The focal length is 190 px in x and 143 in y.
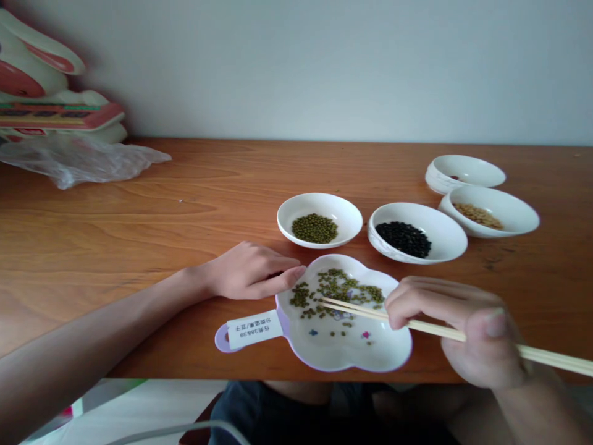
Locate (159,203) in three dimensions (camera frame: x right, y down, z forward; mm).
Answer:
(-248, -44, 333)

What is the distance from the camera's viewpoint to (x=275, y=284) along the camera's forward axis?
0.202 metres

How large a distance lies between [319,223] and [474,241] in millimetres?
250

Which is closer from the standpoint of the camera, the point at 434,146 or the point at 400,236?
the point at 400,236

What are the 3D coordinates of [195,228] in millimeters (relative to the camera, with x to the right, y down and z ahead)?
(-164, 14, 302)

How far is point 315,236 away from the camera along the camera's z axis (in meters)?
0.295

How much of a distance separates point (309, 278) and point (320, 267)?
0.084 ft

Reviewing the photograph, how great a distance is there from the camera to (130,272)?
24.9cm

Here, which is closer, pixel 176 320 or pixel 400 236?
pixel 176 320

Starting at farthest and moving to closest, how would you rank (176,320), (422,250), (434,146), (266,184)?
1. (434,146)
2. (266,184)
3. (422,250)
4. (176,320)

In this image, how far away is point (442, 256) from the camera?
25.9cm

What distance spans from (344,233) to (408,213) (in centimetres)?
11.0

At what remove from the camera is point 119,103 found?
44.4cm

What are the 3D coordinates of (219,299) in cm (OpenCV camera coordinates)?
(-9.6, 12.7, 23.1)

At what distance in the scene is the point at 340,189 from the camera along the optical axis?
0.388 m

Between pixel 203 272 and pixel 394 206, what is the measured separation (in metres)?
0.293

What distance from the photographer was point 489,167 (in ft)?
1.193

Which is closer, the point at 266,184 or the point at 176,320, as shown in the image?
the point at 176,320

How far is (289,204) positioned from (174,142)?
44.3cm

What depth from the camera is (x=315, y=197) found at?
28.9 centimetres

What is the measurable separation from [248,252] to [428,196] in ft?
1.237

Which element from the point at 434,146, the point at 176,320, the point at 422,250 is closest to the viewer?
the point at 176,320

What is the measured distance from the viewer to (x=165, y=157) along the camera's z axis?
15.85 inches
